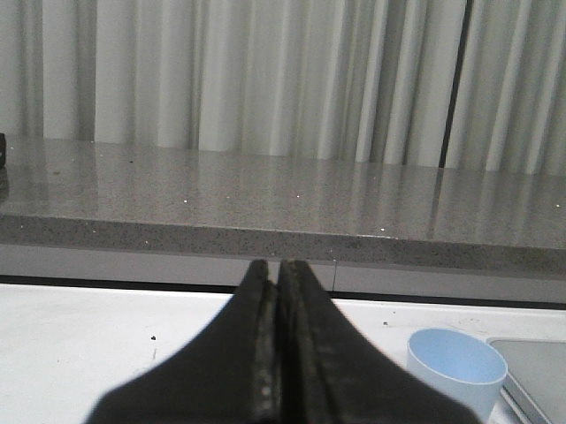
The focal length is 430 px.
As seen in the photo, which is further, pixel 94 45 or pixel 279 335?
pixel 94 45

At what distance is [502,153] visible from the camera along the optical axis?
3.890 ft

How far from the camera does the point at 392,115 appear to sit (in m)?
1.07

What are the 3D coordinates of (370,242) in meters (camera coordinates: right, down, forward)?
(0.117, 0.068, 0.586)

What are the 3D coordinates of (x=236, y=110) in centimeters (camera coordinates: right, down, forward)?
(-12.4, -21.5, 114.4)

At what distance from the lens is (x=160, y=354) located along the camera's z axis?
1.497ft

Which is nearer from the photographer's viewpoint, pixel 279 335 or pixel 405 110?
pixel 279 335

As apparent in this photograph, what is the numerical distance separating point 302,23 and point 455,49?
38.0 centimetres

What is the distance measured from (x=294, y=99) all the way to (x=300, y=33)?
0.16 m

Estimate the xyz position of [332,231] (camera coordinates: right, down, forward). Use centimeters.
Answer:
(6.7, 5.4, 59.1)

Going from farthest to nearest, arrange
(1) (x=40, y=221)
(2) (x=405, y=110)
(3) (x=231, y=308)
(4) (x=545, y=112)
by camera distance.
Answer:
1. (4) (x=545, y=112)
2. (2) (x=405, y=110)
3. (1) (x=40, y=221)
4. (3) (x=231, y=308)

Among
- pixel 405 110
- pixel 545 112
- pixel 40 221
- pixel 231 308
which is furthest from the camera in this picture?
pixel 545 112

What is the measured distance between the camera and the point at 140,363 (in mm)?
439

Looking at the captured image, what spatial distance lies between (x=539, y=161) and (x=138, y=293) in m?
1.11

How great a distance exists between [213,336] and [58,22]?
117.7 centimetres

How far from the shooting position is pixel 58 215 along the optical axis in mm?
570

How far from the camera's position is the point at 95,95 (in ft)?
3.57

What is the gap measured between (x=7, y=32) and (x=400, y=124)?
3.195ft

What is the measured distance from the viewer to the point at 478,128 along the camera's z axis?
1166mm

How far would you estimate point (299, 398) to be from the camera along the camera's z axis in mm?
75

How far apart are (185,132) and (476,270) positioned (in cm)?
80.4

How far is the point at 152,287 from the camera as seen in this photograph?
59.9 cm
